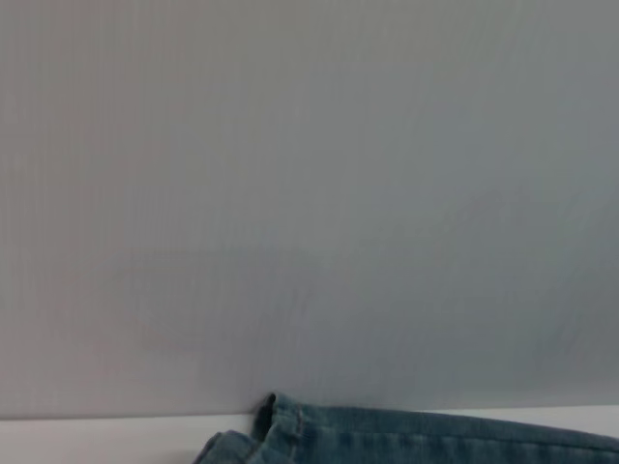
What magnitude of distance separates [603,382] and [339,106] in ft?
0.904

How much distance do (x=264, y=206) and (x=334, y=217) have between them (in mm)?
32

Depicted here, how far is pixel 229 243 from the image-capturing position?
0.263 m

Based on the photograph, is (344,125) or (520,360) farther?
(520,360)

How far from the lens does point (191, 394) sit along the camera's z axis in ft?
1.065

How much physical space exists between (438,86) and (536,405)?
252 mm

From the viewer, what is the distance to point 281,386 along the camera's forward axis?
0.333 metres

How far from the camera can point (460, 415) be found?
378mm

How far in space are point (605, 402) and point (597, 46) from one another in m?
0.266

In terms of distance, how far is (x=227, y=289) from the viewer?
280 millimetres

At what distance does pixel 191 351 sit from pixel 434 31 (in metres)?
0.191

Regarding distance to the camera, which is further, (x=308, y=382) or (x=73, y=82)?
(x=308, y=382)

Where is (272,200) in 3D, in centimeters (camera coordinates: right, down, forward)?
(-1.3, -1.5, 25.2)

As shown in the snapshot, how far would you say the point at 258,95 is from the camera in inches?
8.70

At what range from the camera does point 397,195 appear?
26.1 cm

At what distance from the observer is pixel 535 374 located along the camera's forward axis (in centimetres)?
36.5

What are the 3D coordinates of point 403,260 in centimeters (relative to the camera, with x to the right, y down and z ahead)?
(4.9, 1.3, 28.7)

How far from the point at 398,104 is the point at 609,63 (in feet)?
0.281

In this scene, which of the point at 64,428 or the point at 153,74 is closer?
the point at 153,74

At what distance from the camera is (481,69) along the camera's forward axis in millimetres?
229

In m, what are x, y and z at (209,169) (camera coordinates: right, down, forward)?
(-0.038, -0.026, 0.238)
